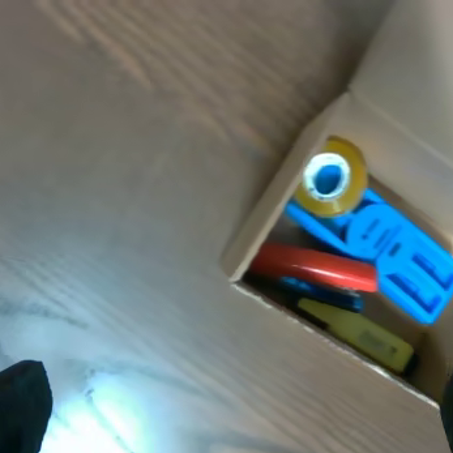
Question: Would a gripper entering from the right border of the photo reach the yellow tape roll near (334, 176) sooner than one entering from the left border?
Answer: yes

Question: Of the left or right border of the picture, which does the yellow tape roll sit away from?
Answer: left

